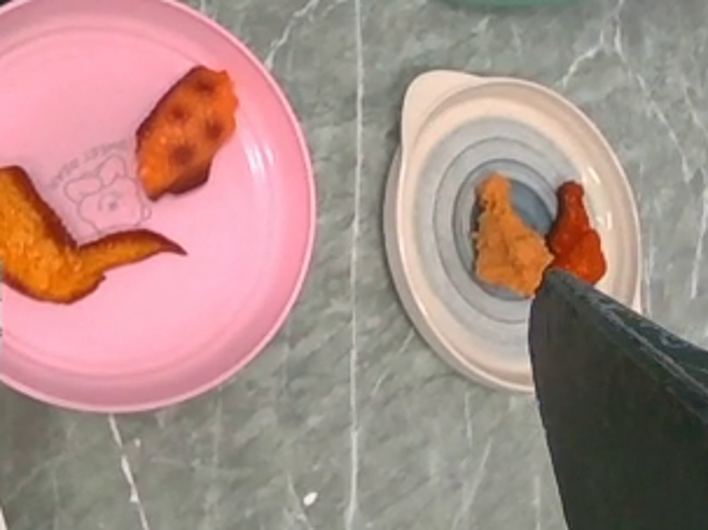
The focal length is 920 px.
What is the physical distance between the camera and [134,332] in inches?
17.01

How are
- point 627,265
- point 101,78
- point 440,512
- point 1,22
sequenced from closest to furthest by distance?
1. point 1,22
2. point 101,78
3. point 440,512
4. point 627,265

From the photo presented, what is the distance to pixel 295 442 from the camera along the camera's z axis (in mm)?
477

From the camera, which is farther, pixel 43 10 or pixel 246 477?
pixel 246 477

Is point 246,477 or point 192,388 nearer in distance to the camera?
point 192,388

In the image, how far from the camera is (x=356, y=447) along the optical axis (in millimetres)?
495

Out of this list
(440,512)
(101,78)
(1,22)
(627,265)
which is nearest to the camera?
(1,22)

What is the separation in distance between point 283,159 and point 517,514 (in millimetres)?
247

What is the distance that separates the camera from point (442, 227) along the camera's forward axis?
53.0cm

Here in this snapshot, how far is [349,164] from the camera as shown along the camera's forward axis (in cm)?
51.3

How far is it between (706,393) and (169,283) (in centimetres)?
37.1

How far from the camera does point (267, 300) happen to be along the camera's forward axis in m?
0.461

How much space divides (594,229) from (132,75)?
29.4 centimetres

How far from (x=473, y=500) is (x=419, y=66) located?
253 millimetres

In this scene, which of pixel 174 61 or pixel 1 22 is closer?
pixel 1 22

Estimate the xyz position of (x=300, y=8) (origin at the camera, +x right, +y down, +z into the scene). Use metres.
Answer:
(-0.031, -0.146, 0.508)

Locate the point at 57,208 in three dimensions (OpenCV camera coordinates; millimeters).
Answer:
(-139, -26, 421)

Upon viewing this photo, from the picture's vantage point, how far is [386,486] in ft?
1.648

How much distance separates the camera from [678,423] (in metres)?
0.095

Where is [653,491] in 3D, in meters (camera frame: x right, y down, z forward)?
(0.032, 0.024, 0.102)

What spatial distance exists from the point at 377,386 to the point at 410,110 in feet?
0.500

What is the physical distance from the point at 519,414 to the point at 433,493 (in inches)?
3.00

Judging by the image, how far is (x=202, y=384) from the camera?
1.402 ft
